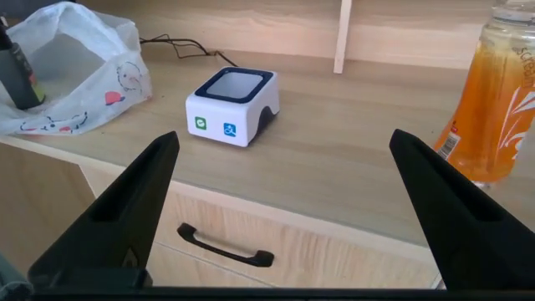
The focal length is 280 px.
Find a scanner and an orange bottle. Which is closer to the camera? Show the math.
Scanner: pixel (232, 106), depth ≈ 33.7 cm
Orange bottle: pixel (501, 99), depth ≈ 22.7 cm
Depths: 22.7 < 33.7
Answer: orange bottle
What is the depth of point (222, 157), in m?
0.34
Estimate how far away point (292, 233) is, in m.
0.28
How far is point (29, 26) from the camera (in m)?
0.50
